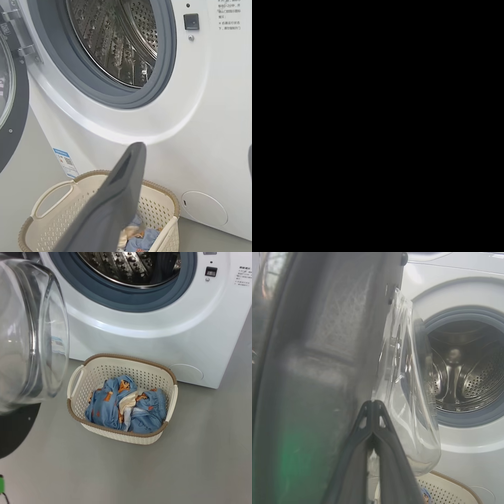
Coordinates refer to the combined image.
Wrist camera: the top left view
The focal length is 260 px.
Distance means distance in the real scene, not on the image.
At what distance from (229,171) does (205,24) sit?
253 millimetres

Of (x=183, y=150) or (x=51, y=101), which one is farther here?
(x=51, y=101)

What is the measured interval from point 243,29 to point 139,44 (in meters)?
0.58

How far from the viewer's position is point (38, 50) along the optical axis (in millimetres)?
638

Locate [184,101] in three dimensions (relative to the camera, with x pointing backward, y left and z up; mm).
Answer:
(-443, -99, 43)

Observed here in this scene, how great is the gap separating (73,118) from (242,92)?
431mm

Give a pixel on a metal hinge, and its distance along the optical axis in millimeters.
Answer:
(20, 34), 629 millimeters

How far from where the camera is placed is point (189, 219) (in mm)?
628

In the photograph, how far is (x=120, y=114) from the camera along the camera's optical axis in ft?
1.90

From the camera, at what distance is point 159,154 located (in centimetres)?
53.5

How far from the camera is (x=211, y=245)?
0.55 m

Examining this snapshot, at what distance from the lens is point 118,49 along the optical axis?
80.7 centimetres

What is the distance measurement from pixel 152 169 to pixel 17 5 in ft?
1.45

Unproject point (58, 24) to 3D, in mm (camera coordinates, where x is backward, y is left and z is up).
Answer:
(-614, 142, 220)

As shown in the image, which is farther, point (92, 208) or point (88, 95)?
point (88, 95)

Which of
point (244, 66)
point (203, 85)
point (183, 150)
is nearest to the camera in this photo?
point (244, 66)

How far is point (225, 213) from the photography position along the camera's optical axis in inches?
20.01

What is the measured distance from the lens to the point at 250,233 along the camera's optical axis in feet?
1.64
